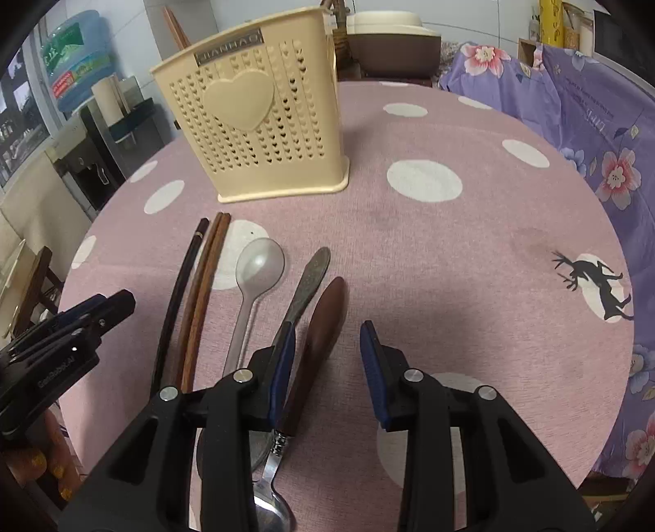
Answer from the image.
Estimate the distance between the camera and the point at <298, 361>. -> 134 millimetres
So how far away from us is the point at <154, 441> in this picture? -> 43 millimetres
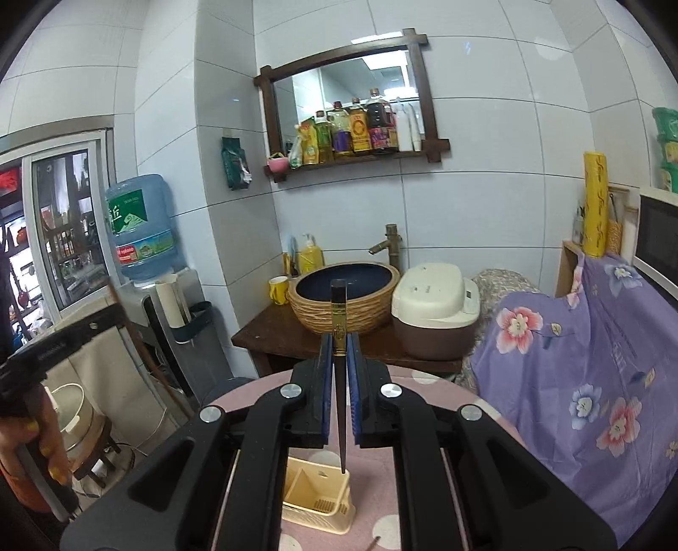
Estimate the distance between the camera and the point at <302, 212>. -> 1151 millimetres
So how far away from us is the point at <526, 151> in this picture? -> 727 millimetres
